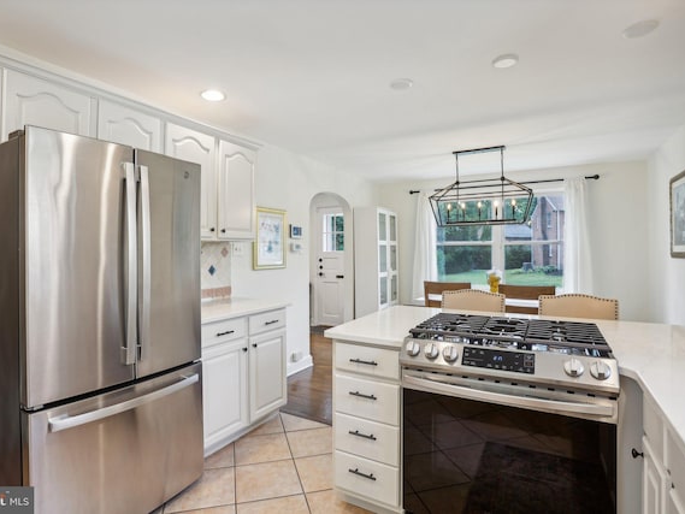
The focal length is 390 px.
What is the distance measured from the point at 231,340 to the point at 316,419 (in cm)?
101

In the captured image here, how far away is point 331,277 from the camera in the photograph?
641 cm

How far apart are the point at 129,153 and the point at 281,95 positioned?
3.96ft

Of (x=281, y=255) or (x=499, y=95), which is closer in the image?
(x=499, y=95)

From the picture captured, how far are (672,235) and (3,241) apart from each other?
194 inches

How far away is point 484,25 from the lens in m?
1.82

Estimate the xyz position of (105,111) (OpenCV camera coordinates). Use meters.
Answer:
(-1.30, -0.80, 2.10)

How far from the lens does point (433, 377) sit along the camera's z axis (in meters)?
1.64

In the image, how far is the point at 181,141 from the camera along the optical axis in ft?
8.28

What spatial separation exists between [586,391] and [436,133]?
8.69ft

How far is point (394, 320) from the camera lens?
221cm

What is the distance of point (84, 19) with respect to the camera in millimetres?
1723

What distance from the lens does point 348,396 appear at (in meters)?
1.89

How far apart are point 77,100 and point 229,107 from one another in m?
1.04

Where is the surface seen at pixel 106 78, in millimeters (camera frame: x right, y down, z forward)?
(-1435, -1083, 2321)

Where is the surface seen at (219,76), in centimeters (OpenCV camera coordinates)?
(-74, -109, 231)

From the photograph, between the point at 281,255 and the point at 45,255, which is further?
the point at 281,255

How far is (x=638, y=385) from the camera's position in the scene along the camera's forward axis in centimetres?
135

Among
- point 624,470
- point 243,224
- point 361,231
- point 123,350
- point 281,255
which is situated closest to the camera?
point 624,470

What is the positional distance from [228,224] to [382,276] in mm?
3009

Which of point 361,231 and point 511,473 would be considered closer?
point 511,473

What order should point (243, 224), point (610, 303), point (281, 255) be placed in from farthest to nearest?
point (281, 255) > point (243, 224) > point (610, 303)

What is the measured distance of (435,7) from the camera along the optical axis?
1.68 m
